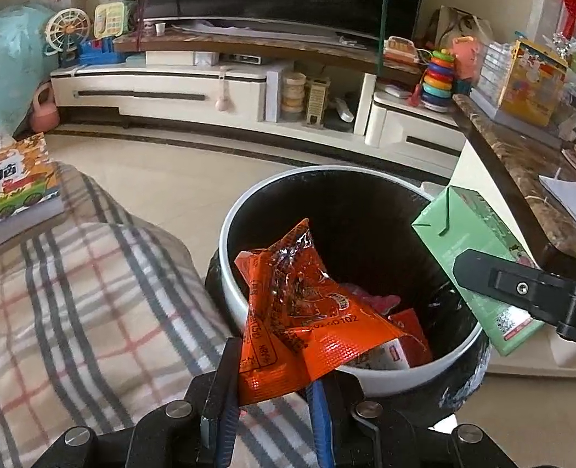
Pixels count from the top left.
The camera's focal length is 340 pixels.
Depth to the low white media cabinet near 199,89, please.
Around 126.4cm

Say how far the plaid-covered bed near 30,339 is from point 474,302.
Around 26.0cm

